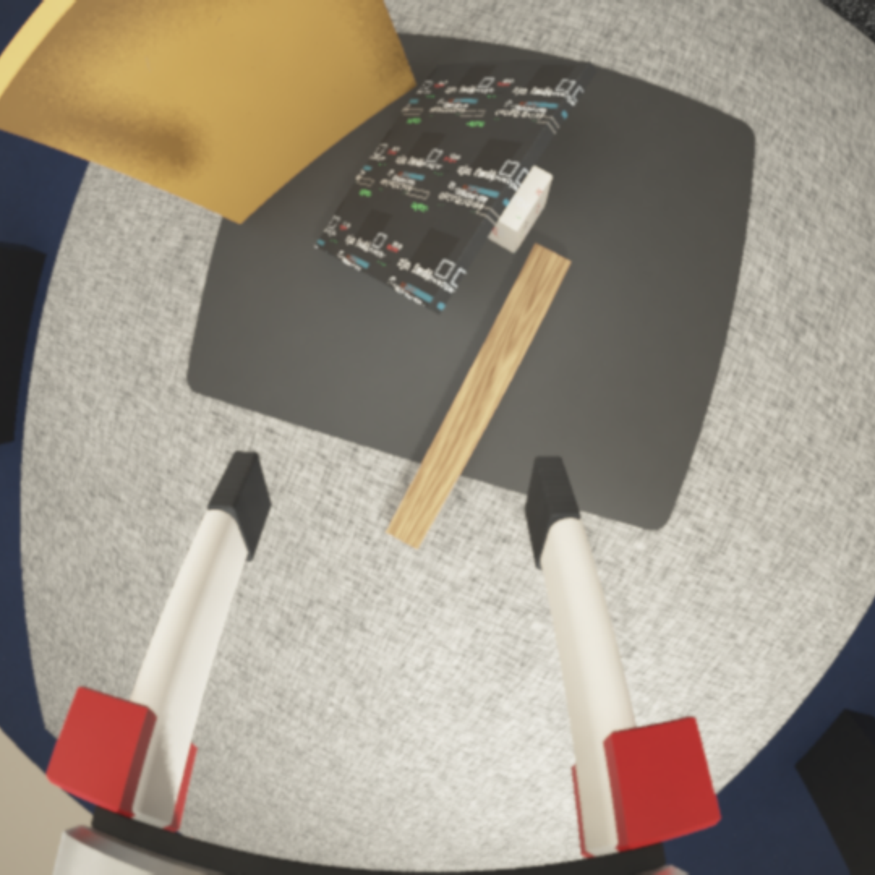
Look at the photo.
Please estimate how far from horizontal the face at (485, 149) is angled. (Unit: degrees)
36
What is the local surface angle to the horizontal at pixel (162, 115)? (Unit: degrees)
90
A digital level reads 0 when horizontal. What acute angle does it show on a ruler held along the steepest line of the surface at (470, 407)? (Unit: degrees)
0
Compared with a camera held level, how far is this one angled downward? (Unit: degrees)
78
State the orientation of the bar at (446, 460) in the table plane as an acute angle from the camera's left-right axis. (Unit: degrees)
63
